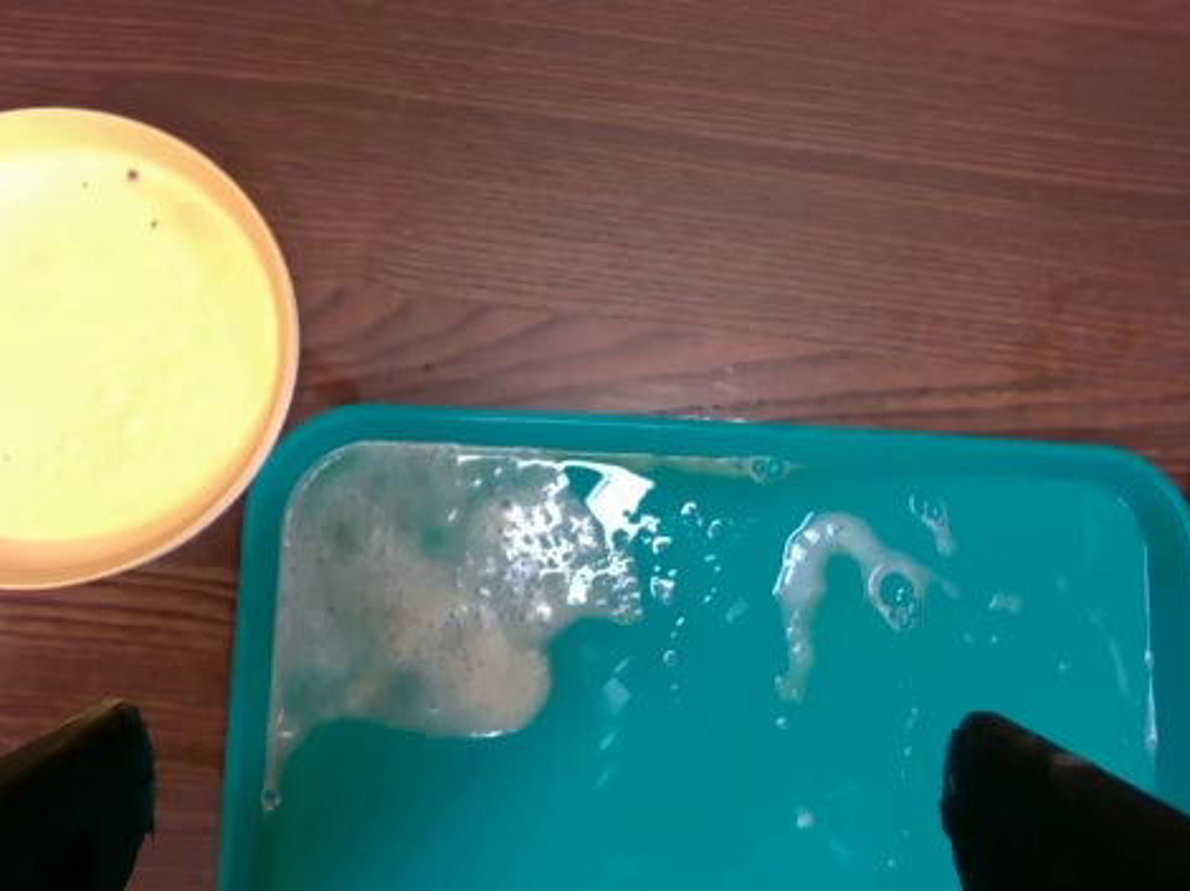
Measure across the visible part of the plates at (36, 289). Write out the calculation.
Real size ~ 18.6 cm
Opposite edges: (36, 110), (36, 588)
Apparent size = 588 - 110 = 478 px
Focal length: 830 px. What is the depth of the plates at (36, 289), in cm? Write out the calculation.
Depth = focal length * real size / apparent size = 830 * 18.6 / 478 = 32.3 cm
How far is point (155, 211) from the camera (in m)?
0.335
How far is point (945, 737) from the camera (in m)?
0.359
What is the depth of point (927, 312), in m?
0.382
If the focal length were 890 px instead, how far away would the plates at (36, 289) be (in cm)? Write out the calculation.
Depth = focal length * real size / apparent size = 890 * 18.6 / 478 = 34.6 cm
